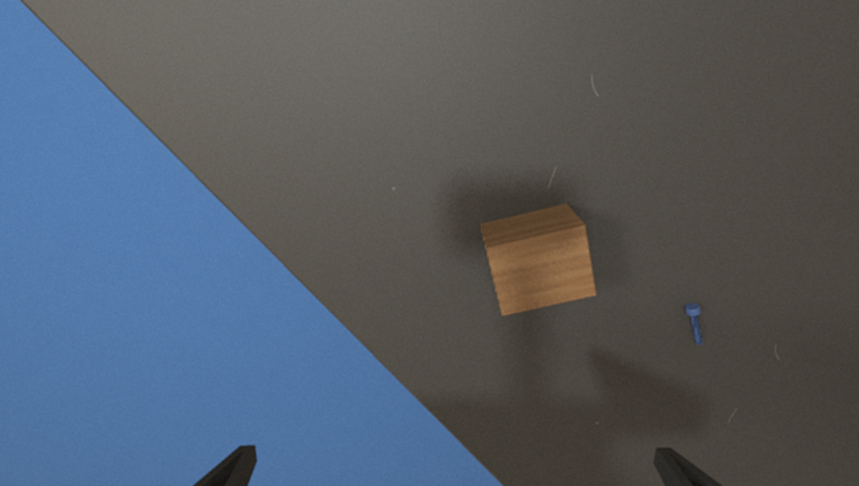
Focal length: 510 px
[INFO] left/right shift for the bolt at (694, 314): right by 14 centimeters
[INFO] TCP centering move for the point at (93, 39): left by 16 centimeters, then up by 11 centimeters
[INFO] required vertical TCP shift to the point at (771, 49), wrist frame: up by 11 centimeters
[INFO] vertical end effector jog to the point at (309, 120) in wrist frame: up by 7 centimeters
[INFO] Wrist image vertical direction from the gripper axis for the block at (539, 259): up
[INFO] fingers to the bolt at (694, 314) forward along the tool axis: 14 centimeters
